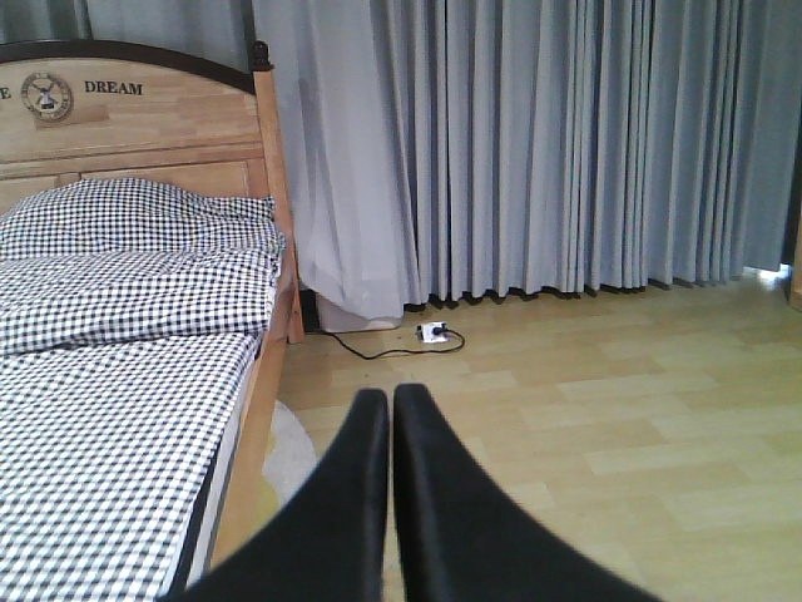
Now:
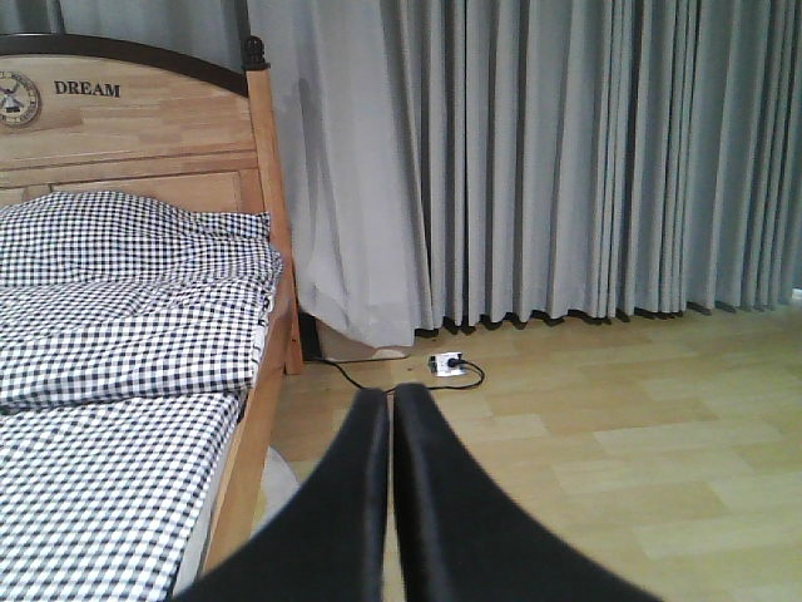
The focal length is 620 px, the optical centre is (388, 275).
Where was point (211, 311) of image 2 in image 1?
[231, 271]
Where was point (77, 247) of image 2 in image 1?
[107, 225]
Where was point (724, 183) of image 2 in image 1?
[679, 170]
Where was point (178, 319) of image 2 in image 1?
[205, 276]
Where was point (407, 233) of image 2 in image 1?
[396, 216]
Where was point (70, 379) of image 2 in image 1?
[120, 320]
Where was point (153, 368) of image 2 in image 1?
[187, 312]
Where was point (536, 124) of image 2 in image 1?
[510, 118]
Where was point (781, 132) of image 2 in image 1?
[728, 124]
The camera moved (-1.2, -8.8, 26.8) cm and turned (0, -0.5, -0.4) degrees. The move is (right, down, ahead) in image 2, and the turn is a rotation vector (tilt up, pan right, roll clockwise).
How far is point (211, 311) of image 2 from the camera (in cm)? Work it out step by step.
Match in image 1: (231, 271)
Lens distortion: small
With the camera's turn undone = (231, 271) rotated by (0, 0.5, 0.4) degrees = (237, 270)
Disparity in y = 270 − 311 = -41 px
Pixels from centre = 270 − 275 = -5 px
Depth = (focal length × move down − pixels from centre × move ahead) / disparity = (620 × (-8.8) − (-5) × 26.8) / (-41) = (-5456 − (-134)) / (-41) = -5322 / (-41) = 129.8 cm
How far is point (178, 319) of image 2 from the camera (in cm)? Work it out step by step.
Match in image 1: (205, 276)
Lens distortion: small
With the camera's turn undone = (205, 276) rotated by (0, 0.5, 0.4) degrees = (211, 275)
Disparity in y = 275 − 319 = -44 px
Pixels from centre = 275 − 275 = 0 px
Depth = (focal length × move down − pixels from centre × move ahead) / disparity = (620 × (-8.8) − 0 × 26.8) / (-44) = (-5456 − 0) / (-44) = -5456 / (-44) = 124.0 cm
